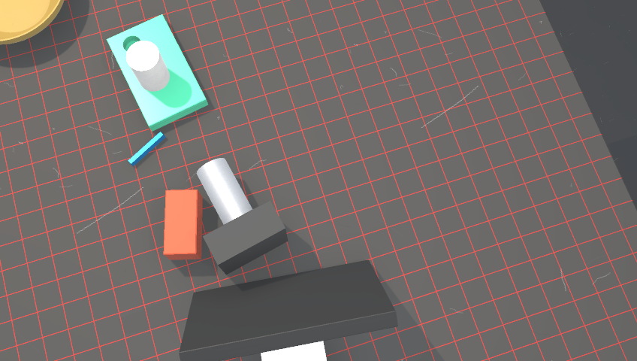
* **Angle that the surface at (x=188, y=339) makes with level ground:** 62 deg
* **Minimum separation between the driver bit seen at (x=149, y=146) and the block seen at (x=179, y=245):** 5 centimeters
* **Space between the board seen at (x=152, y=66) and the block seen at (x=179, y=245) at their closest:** 7 centimeters
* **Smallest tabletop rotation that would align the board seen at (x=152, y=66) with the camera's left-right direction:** 62 deg
